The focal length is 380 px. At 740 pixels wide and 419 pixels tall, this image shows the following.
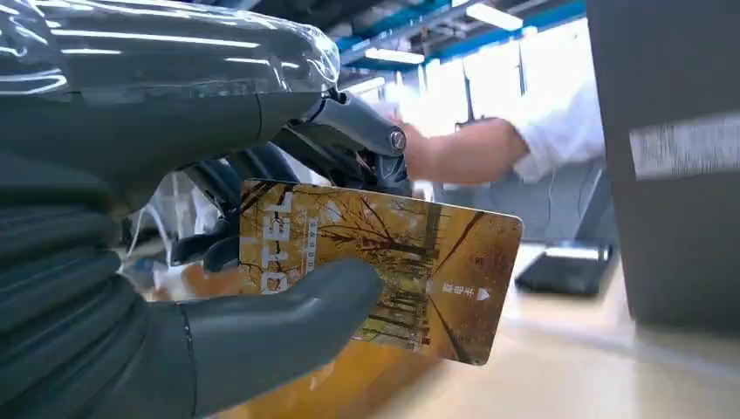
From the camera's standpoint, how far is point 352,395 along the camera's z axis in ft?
0.812

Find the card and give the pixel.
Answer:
(385, 270)
